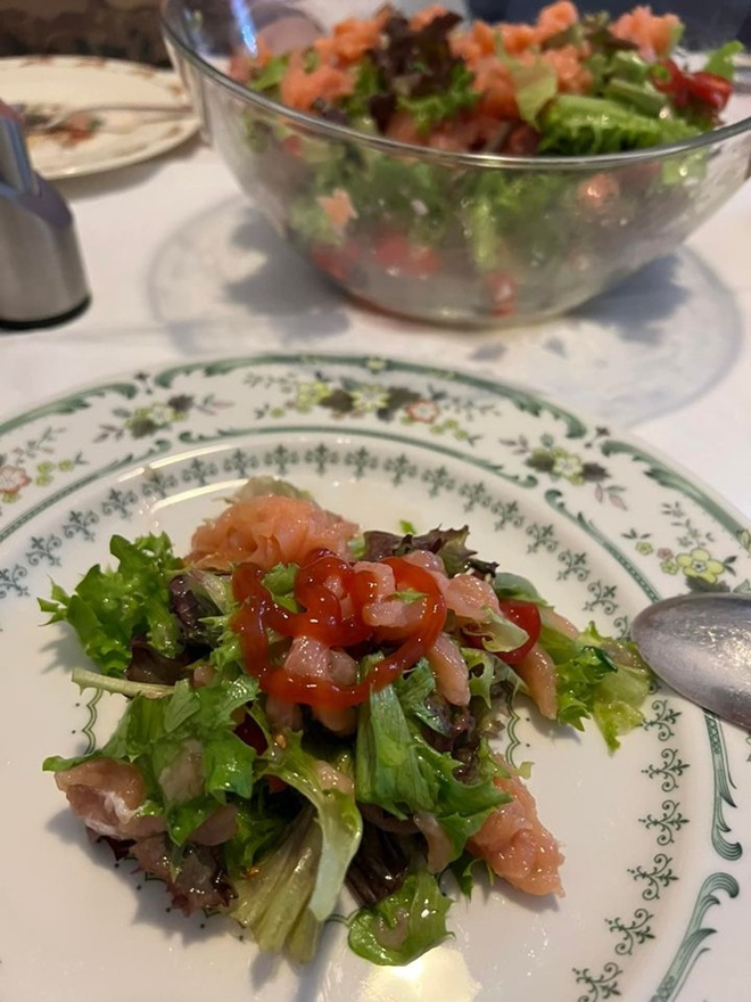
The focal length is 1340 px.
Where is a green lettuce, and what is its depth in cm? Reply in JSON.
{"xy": [300, 851], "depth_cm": 36.1}
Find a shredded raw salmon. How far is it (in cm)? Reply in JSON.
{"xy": [269, 533], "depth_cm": 40.2}
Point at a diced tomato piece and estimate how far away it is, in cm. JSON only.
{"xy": [693, 87], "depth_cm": 55.3}
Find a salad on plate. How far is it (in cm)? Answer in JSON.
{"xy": [327, 719], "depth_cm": 36.1}
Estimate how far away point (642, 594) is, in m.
0.43
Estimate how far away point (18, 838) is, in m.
0.36
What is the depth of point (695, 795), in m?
0.37
